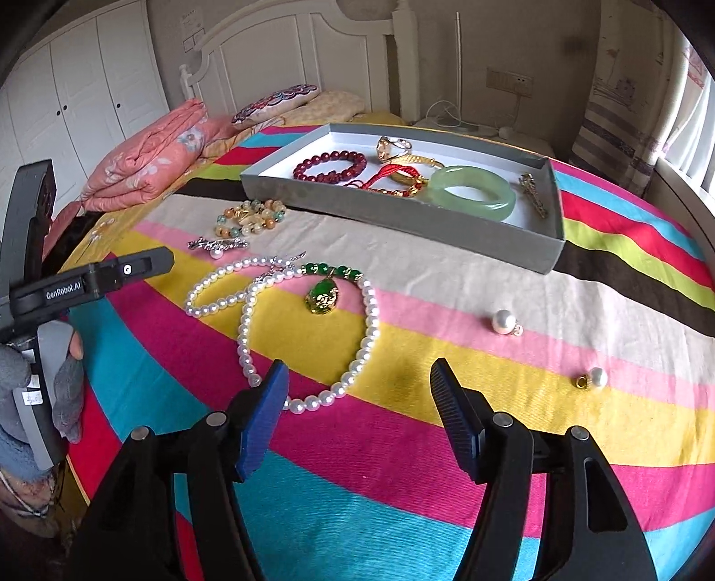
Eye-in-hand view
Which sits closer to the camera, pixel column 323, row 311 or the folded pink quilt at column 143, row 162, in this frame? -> That would be pixel column 323, row 311.
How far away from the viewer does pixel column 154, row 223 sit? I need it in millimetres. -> Estimated at 284 millimetres.
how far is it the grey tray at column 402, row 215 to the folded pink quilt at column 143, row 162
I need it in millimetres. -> It comes to 1064 millimetres.
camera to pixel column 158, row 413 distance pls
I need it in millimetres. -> It's roughly 124 millimetres from the lens.
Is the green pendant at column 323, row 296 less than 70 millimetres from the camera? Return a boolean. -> False
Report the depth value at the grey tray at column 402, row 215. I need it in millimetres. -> Its depth is about 190 millimetres.
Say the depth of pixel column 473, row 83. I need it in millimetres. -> About 744 millimetres from the camera.
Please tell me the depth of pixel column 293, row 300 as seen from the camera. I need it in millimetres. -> The depth is 171 millimetres.
